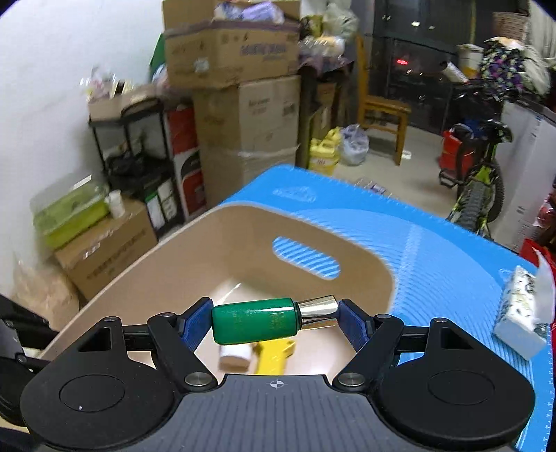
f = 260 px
The surface at (382,217) is how far from the camera? Roughly is fine.
Answer: 46 cm
How far from the surface at (317,29) is the surface at (283,235)? Roughly is fine.
Answer: 173 cm
quick check: the surface at (258,162) or the surface at (317,29) closer to cam?
Answer: the surface at (258,162)
